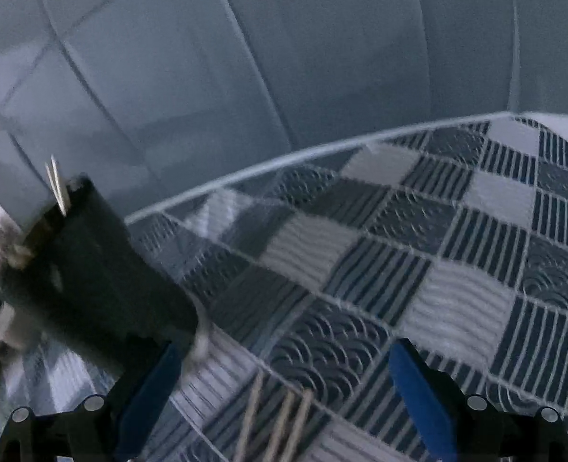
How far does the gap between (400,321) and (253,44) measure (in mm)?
316

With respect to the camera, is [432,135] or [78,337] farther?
[432,135]

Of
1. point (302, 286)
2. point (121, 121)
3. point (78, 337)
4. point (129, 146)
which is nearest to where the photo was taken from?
point (78, 337)

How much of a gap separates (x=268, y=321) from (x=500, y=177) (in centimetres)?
29.2

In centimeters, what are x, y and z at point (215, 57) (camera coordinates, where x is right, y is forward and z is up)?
(-7.7, 29.2, 20.5)

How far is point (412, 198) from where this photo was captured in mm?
278

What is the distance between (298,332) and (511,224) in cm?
22.2

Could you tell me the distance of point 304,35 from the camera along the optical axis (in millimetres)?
278

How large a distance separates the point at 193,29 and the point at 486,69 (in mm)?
373

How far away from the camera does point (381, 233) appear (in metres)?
0.259

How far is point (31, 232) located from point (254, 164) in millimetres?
295

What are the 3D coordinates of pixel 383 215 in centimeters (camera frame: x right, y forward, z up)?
(9.7, 27.5, 1.7)

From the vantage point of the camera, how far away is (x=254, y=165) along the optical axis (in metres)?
0.404

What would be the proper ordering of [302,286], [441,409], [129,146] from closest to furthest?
1. [441,409]
2. [302,286]
3. [129,146]

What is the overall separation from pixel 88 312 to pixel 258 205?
236 mm

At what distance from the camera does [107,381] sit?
0.776 ft

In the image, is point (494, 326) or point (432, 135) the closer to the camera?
point (494, 326)

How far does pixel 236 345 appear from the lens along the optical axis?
0.224 meters

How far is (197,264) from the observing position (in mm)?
313

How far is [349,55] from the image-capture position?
0.294m

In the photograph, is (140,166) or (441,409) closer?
(441,409)

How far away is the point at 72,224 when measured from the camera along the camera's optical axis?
13.4cm

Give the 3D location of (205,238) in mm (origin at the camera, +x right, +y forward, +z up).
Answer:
(-94, 342, -7)
